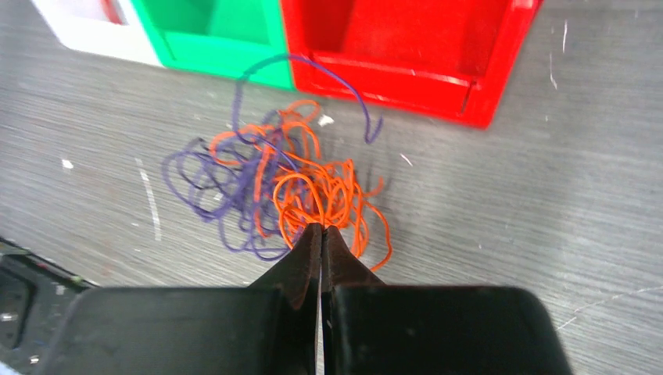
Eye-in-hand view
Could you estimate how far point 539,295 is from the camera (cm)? ~19.1 centimetres
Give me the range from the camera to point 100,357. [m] ~0.030 metres
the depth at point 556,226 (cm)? ~19.0 centimetres
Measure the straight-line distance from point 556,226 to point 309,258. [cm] ~16.2 centimetres
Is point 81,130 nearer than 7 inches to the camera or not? no
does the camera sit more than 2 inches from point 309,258 yes
